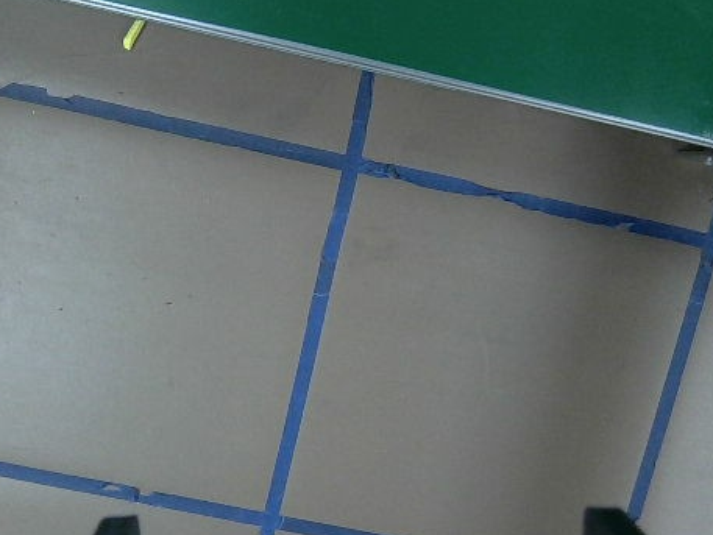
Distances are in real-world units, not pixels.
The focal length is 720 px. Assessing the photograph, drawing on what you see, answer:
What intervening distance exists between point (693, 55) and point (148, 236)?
0.33 metres

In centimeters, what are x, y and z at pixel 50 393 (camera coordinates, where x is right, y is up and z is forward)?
(-19.8, -8.2, 45.6)

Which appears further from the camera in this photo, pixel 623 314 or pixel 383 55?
pixel 623 314

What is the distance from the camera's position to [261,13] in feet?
1.21

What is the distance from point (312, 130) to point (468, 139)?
0.10m

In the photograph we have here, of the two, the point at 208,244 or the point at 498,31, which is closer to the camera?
the point at 498,31

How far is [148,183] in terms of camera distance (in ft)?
1.46

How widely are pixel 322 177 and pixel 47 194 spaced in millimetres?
172

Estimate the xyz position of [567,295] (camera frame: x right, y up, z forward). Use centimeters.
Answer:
(13.6, -1.8, 48.0)

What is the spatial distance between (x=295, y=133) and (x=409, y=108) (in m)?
0.07

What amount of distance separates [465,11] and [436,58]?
0.094 ft

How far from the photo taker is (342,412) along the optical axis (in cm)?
47.6

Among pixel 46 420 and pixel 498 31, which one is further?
pixel 46 420

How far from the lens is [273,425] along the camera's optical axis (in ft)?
1.55

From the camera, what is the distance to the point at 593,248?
0.48 metres

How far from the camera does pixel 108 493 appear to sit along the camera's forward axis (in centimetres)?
46.9

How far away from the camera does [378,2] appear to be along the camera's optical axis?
0.38 meters

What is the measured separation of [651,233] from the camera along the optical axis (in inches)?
18.87

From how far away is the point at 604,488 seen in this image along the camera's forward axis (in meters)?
0.50

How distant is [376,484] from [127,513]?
16.8 centimetres

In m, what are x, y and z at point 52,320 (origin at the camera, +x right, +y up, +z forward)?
(-0.194, -0.034, 0.449)
